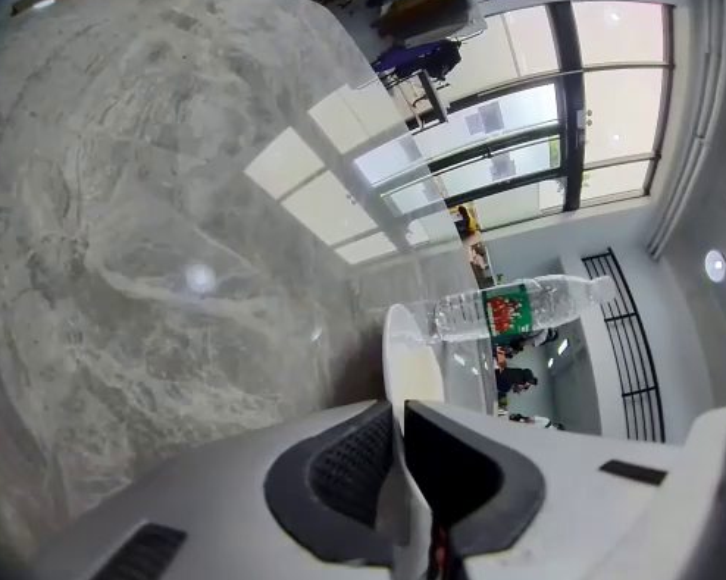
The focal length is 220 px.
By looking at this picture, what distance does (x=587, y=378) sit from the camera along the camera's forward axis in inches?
114.77

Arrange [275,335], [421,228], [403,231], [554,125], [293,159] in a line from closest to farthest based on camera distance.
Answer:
[275,335] < [293,159] < [403,231] < [421,228] < [554,125]

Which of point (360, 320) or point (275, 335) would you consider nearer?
point (275, 335)

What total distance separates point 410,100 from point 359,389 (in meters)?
3.37

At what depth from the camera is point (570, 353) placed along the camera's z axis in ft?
12.38

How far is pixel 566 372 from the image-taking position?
13.406 ft

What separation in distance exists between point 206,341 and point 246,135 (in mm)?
105

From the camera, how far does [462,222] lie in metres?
3.67

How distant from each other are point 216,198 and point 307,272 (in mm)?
59

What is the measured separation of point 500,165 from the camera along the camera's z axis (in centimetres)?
292.3

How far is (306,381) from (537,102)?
402.6 cm

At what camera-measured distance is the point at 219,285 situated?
0.275ft

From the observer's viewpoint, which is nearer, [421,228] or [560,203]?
[421,228]

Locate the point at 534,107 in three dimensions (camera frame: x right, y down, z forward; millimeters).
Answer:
(2312, -2627, 2016)

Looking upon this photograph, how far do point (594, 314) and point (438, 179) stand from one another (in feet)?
13.54

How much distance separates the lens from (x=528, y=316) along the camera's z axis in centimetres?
21.8

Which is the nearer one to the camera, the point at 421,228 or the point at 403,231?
the point at 403,231

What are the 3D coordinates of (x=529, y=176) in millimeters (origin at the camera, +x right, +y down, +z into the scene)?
(2788, -1974, 2892)

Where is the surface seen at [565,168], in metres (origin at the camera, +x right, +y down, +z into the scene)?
(3.289, -2.085, 2.495)

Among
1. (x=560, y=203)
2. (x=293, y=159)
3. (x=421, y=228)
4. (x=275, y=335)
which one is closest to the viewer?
(x=275, y=335)

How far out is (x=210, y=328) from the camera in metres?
0.08

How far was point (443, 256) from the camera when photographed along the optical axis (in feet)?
1.33

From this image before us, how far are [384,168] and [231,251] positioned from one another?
0.23 m
